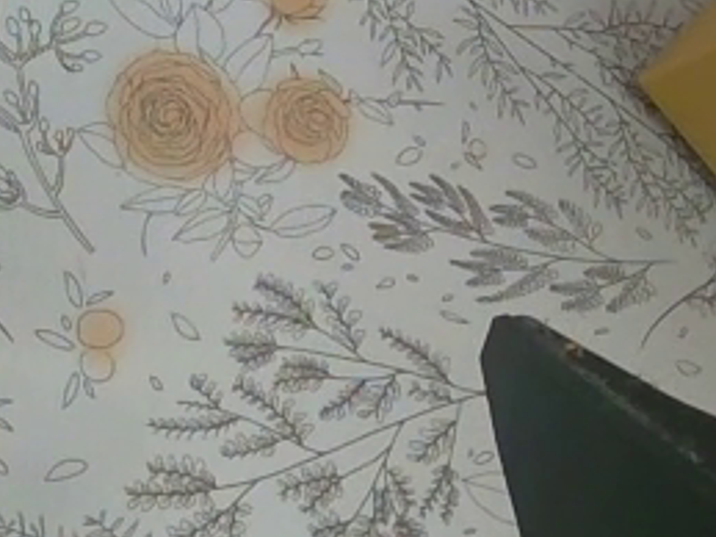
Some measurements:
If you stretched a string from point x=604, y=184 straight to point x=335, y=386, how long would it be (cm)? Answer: Approximately 11.3 cm.
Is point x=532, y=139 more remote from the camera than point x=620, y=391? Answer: Yes
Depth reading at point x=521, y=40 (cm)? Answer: The depth is 35.7 cm.
